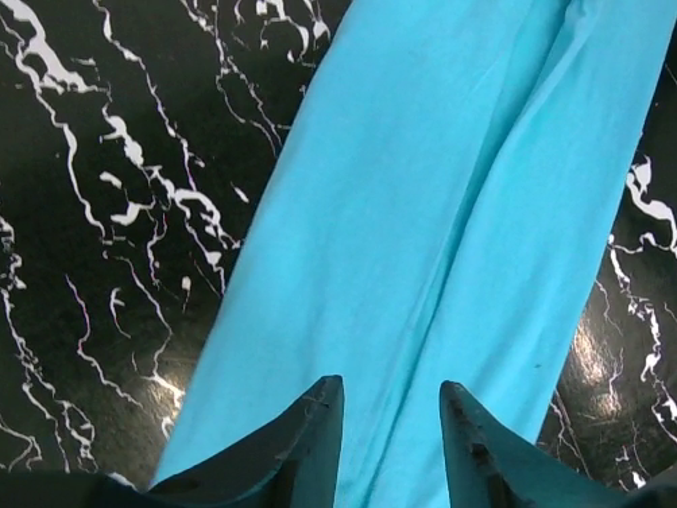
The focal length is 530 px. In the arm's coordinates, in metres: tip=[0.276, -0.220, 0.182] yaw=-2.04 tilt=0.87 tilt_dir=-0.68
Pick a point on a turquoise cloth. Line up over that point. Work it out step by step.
Turquoise cloth: at (425, 244)
Where the gripper would land: (326, 348)
Offset right in the image: about 0.060 m
Offset up in the image: about 0.064 m
Image right, in the arm's axes = (cos(yaw), sin(yaw)) = (cos(-2.04), sin(-2.04)) = (-0.452, -0.892)
Image up, in the arm's axes = (-sin(yaw), cos(yaw)) = (0.892, -0.452)
Move = offset right * image right + offset up * image up = 0.060 * (-0.452, -0.892) + 0.064 * (0.892, -0.452) = (0.030, -0.082) m
New position = tip + move = (0.276, -0.220) + (0.030, -0.082) = (0.306, -0.302) m
Distance to move = sqrt(0.030^2 + (-0.082)^2) = 0.087 m
Lined up before the move (within 0.02 m)? 0.087 >= 0.02, so no
